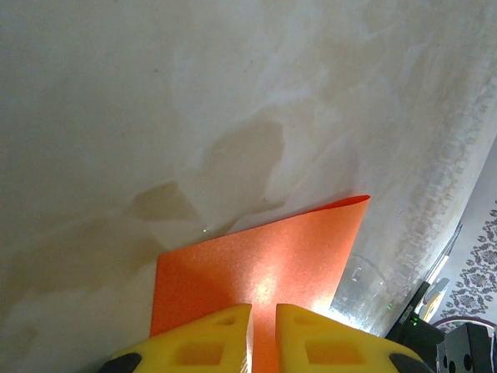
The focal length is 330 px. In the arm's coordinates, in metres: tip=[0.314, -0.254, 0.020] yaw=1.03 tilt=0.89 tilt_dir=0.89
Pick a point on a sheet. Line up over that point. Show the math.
Sheet: at (267, 256)
Spot straight below the gripper: (245, 306)
Gap right in the picture ≈ 0.009 m
Gap up in the picture ≈ 0.015 m
Picture right, in the arm's axes = (cos(yaw), sin(yaw)) = (cos(1.03), sin(1.03)) = (0.515, 0.857)
Picture up, in the arm's axes = (-sin(yaw), cos(yaw)) = (-0.857, 0.515)
Move = gap right * picture right + gap up * picture up = 0.009 * (0.515, 0.857) + 0.015 * (-0.857, 0.515) = (-0.008, 0.015) m
Goal = tip + move = (0.314, -0.254) + (-0.008, 0.015) = (0.306, -0.239) m
Distance to move = sqrt((-0.008)^2 + 0.015^2) = 0.017 m
Lined up before moving (within 0.02 m)? 0.017 < 0.02, so yes
